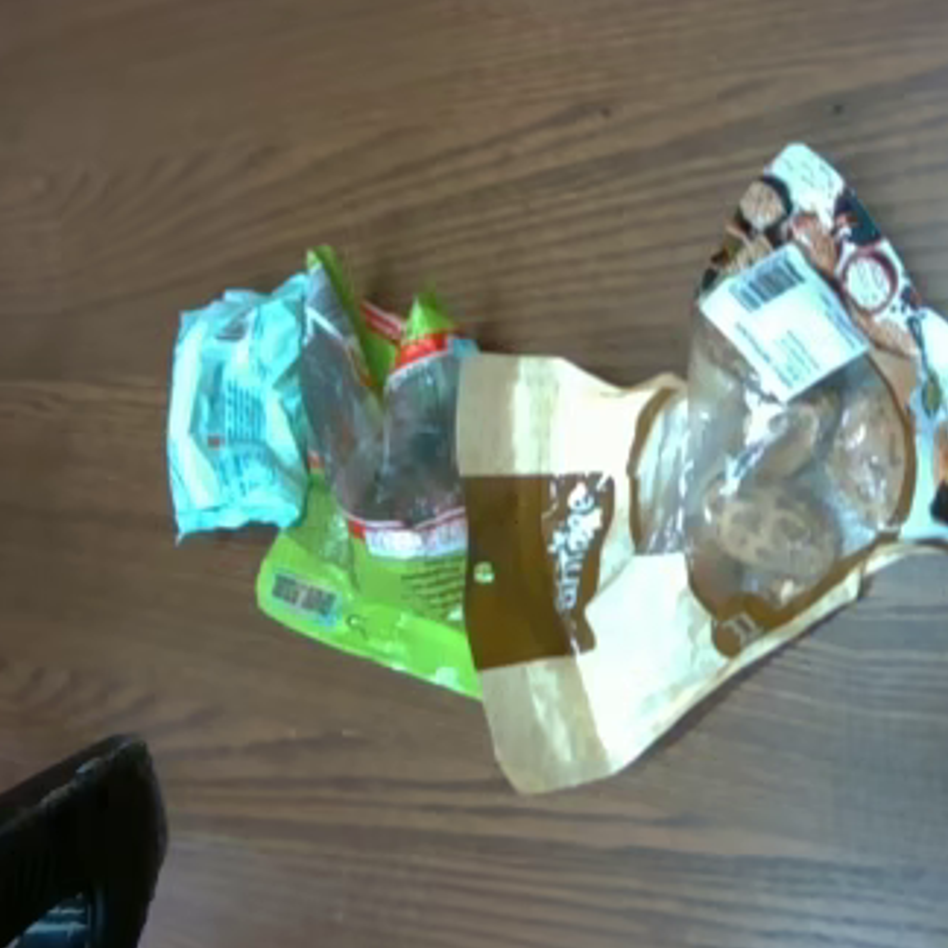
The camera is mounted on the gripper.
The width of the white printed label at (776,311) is 1.4 inches.
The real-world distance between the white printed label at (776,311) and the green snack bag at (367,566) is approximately 7.6 inches.
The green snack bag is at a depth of 15.1 inches.
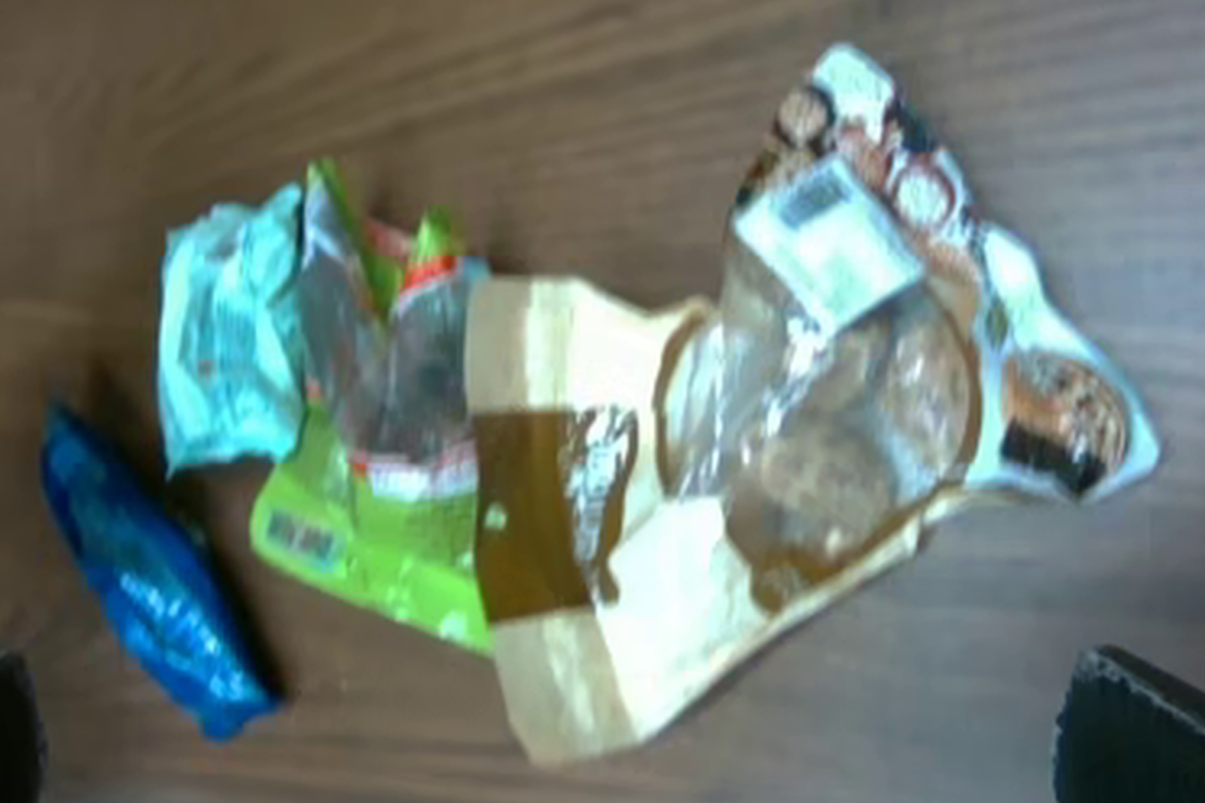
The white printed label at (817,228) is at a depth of 12.5 inches.
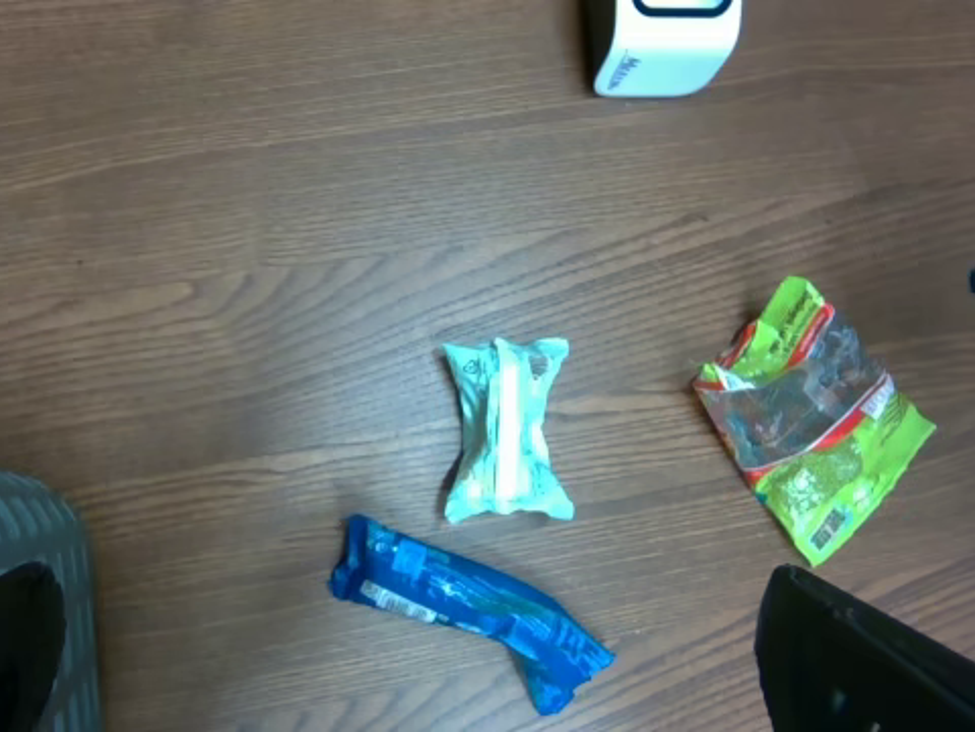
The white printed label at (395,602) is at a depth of 15.8 inches.
